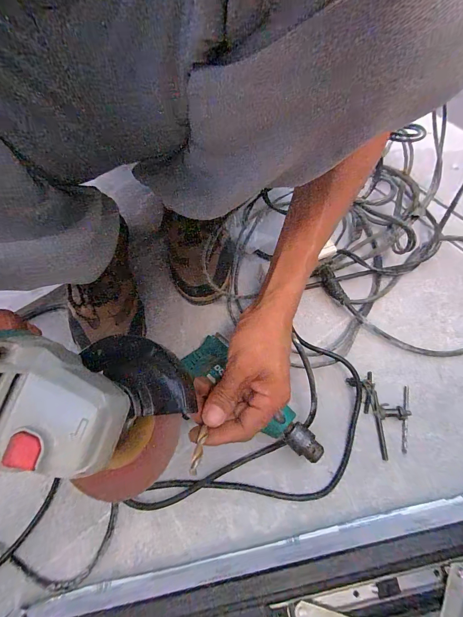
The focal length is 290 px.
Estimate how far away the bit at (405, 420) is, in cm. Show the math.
Endpoints: (406, 385), (404, 454)
True size: about 8.5 cm
Size in pixels = sqrt((406 - 404)^2 + (454 - 385)^2) = 69 px
Depth = focal length * true size / size in pixels = 290 * 8.5 / 69 = 35.7 cm
